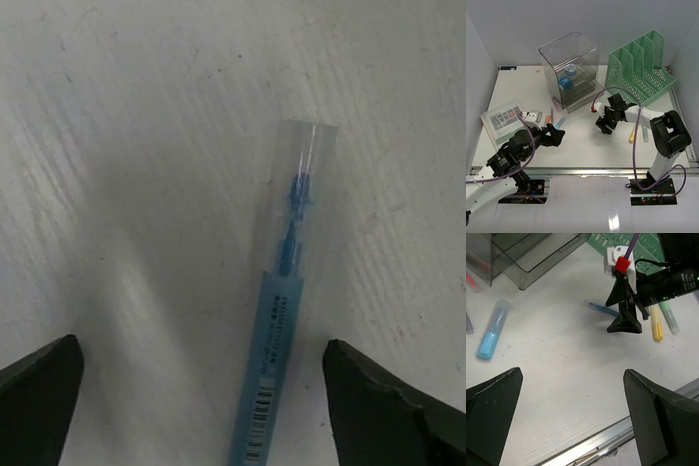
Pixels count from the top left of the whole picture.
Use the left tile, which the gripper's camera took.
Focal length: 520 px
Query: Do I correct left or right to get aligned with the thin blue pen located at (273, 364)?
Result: Right, judging by the image.
